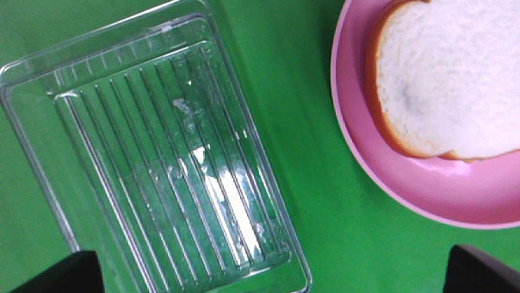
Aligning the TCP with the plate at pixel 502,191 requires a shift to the right.
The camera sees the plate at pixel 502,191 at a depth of 12.0 in.
